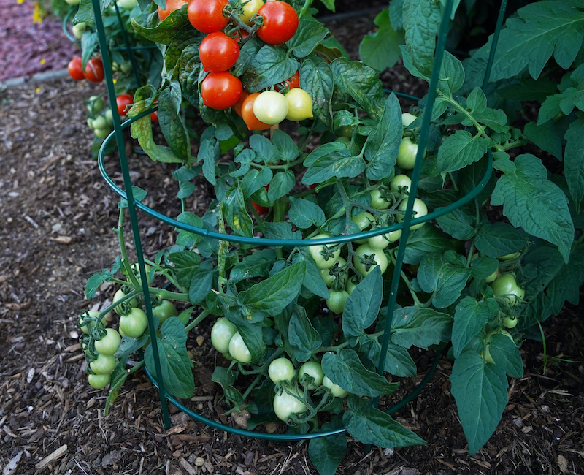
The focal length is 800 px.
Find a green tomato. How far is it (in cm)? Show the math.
Position in the image: (222, 334)
Endpoints: (220, 352), (225, 317)
Apparent size = √((225 - 220)² + (352 - 317)²) = 35 px
Actual size ≈ 3.4 cm
Depth = focal length × actual size / apparent size = 800 × 3.4 / 35 = 77.7 cm
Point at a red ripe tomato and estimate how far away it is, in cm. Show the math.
Position in the image: (221, 90)
Endpoints: (201, 89), (241, 90)
Apparent size = √((241 - 201)² + (90 - 89)²) = 40 px
Actual size ≈ 3.6 cm
Depth = focal length × actual size / apparent size = 800 × 3.6 / 40 = 72.0 cm
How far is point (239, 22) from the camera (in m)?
0.696
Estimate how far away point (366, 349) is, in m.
0.724
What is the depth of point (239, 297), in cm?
71.6
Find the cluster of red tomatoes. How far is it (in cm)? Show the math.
Position in the image: (89, 70)
Endpoints: (67, 66), (104, 73)
Apparent size = √((104 - 67)² + (73 - 66)²) = 38 px
Actual size ≈ 5.4 cm
Depth = focal length × actual size / apparent size = 800 × 5.4 / 38 = 113.7 cm
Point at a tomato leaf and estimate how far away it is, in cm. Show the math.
Position in the image: (533, 202)
Endpoints: (501, 159), (569, 251)
Apparent size = √((569 - 501)² + (251 - 159)²) = 114 px
Actual size ≈ 10.1 cm
Depth = focal length × actual size / apparent size = 800 × 10.1 / 114 = 70.9 cm
